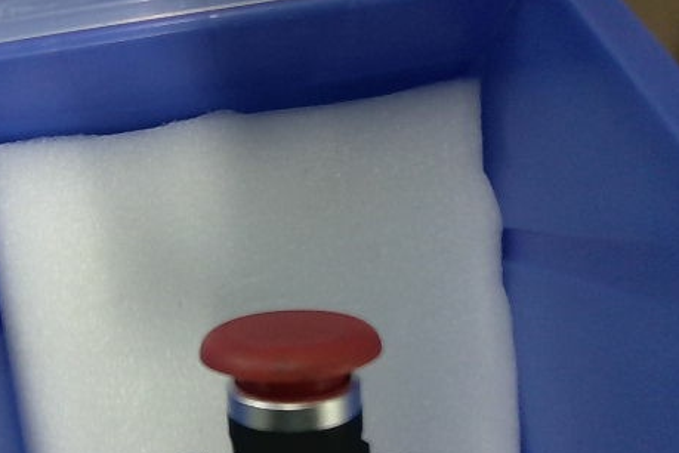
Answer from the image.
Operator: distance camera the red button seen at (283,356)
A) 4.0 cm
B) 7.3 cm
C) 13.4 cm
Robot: C) 13.4 cm
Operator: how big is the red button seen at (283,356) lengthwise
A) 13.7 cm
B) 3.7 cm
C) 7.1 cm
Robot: B) 3.7 cm
